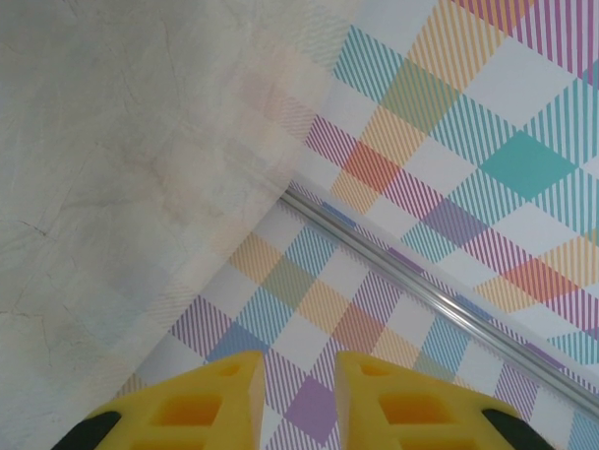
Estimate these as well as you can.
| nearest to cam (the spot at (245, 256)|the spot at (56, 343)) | The spot at (56, 343) |
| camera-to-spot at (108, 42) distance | 17 centimeters |
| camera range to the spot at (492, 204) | 61 centimeters |
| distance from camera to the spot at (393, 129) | 61 centimeters |
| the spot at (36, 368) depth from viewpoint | 30 centimeters |
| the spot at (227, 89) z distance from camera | 29 centimeters |
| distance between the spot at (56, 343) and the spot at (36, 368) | 2 centimeters |
